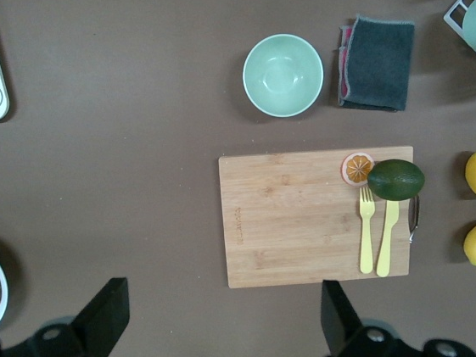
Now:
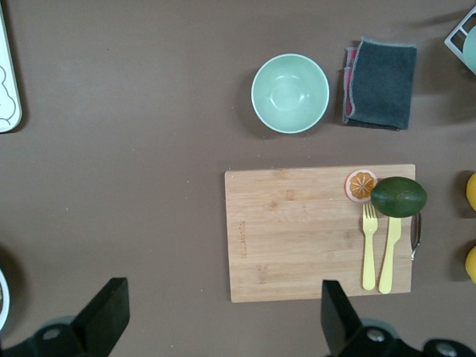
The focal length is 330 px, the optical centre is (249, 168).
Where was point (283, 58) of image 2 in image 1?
[275, 39]
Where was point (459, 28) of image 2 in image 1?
[459, 2]
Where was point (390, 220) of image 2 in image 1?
[388, 203]
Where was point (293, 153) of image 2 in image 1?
[287, 137]
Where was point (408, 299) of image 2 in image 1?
[406, 282]
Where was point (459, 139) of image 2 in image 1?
[458, 119]
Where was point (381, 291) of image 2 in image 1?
[379, 274]
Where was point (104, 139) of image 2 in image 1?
[95, 127]
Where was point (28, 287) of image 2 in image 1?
[26, 277]
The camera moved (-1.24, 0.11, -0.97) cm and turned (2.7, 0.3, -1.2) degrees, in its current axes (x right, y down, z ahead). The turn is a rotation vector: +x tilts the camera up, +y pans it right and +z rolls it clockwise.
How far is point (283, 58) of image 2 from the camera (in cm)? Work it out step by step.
Match in image 1: (275, 39)
Lens distortion: small
With the camera's turn undone = (275, 39) rotated by (-2.7, -0.3, 1.2) degrees = (275, 57)
Shift in x = 275 - 283 = -8 px, too small to triangulate
Depth ≈ 50.2 cm
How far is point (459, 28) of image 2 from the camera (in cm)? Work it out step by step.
Match in image 1: (459, 2)
Lens distortion: small
With the camera's turn undone = (459, 2) rotated by (-2.7, -0.3, 1.2) degrees = (455, 26)
Shift in x = 455 - 459 = -4 px, too small to triangulate
Depth ≈ 53.7 cm
